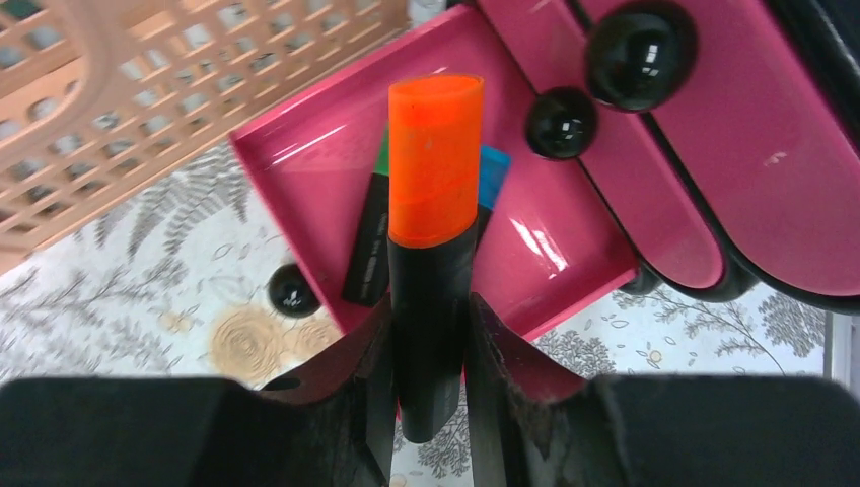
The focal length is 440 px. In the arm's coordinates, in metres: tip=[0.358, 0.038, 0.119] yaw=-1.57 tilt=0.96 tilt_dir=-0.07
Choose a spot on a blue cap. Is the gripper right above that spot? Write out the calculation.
Blue cap: at (494, 159)
Spot straight below the gripper: (431, 302)
Offset right in the picture ~ 0.043 m
Offset up in the picture ~ 0.075 m
Picture right, in the arm's axes = (cos(yaw), sin(yaw)) = (cos(-1.57), sin(-1.57)) = (0.001, -1.000)
Picture up, in the arm's axes = (-sin(yaw), cos(yaw)) = (1.000, 0.001)
Move = offset right * picture right + offset up * picture up = 0.043 * (0.001, -1.000) + 0.075 * (1.000, 0.001) = (0.075, -0.043) m
Goal = tip + move = (0.358, 0.038) + (0.075, -0.043) = (0.433, -0.005) m
Distance to move = sqrt(0.075**2 + (-0.043)**2) = 0.086 m
Lined up (within 0.02 m)? 0.086 >= 0.02, so no
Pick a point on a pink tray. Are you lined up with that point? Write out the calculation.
Pink tray: at (557, 258)
Spot straight below the gripper: (431, 302)
Offset right in the picture ~ 0.085 m
Offset up in the picture ~ 0.021 m
Picture right, in the arm's axes = (cos(yaw), sin(yaw)) = (cos(-1.57), sin(-1.57)) = (0.001, -1.000)
Picture up, in the arm's axes = (-sin(yaw), cos(yaw)) = (1.000, 0.001)
Move = offset right * picture right + offset up * picture up = 0.085 * (0.001, -1.000) + 0.021 * (1.000, 0.001) = (0.021, -0.085) m
Goal = tip + move = (0.358, 0.038) + (0.021, -0.085) = (0.379, -0.047) m
Distance to move = sqrt(0.021**2 + (-0.085)**2) = 0.088 m
Lined up (within 0.02 m)? 0.088 >= 0.02, so no
